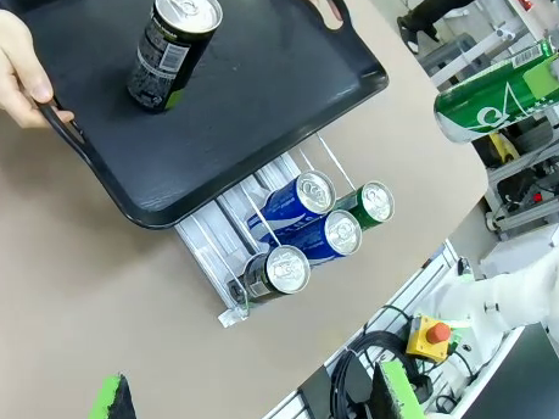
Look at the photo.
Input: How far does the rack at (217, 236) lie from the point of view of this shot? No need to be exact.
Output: 57 centimetres
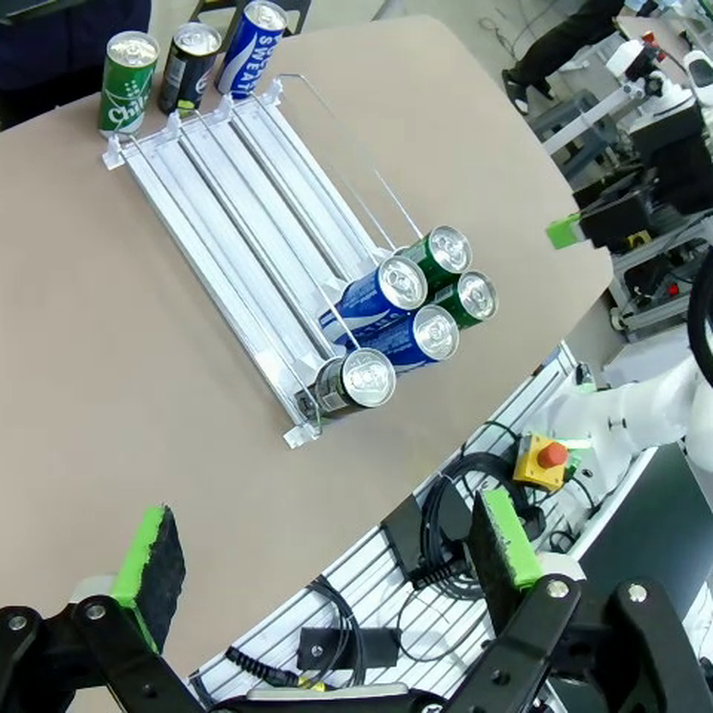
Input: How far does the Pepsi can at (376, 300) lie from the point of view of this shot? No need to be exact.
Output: 48 centimetres
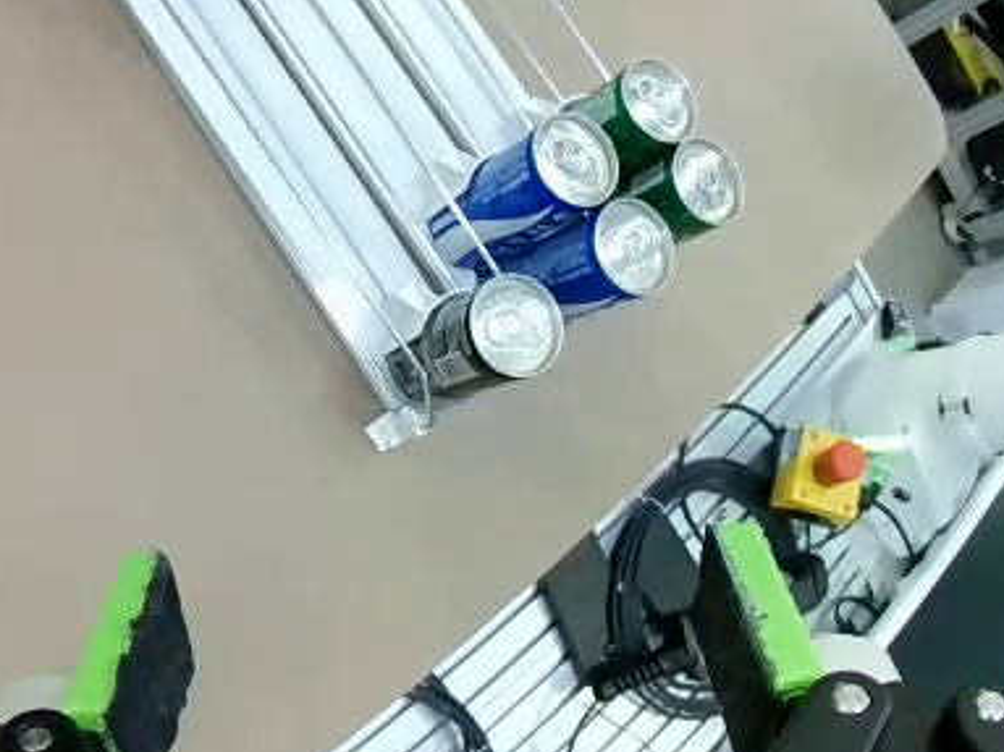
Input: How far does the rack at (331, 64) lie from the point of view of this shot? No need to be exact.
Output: 60 centimetres
